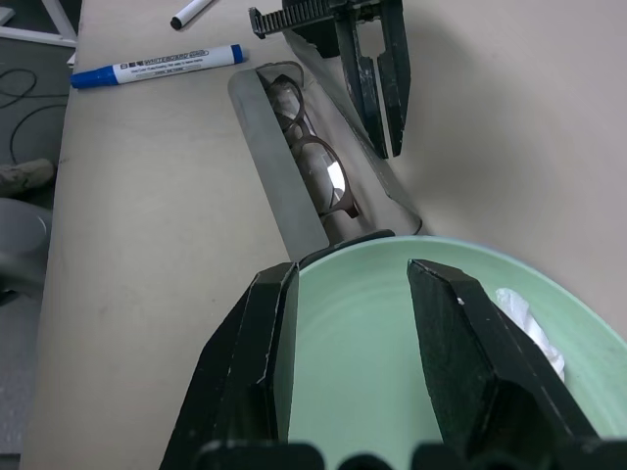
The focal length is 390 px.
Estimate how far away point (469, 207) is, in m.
0.215
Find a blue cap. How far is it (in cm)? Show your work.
Pixel: (101, 77)
Endpoints: (70, 80), (114, 75)
Apparent size = sqrt((114 - 70)^2 + (80 - 75)^2) = 44 px
Real size ≈ 2.8 cm
Distance = focal length * real size / apparent size = 390 * 2.8 / 44 = 24.8 cm
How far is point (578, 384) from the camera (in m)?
0.164
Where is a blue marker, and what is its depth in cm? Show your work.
Pixel: (199, 59)
Endpoints: (71, 82), (242, 52)
Apparent size = sqrt((242 - 71)^2 + (82 - 52)^2) = 174 px
Real size ≈ 11.4 cm
Distance = focal length * real size / apparent size = 390 * 11.4 / 174 = 25.6 cm
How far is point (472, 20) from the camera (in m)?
0.304
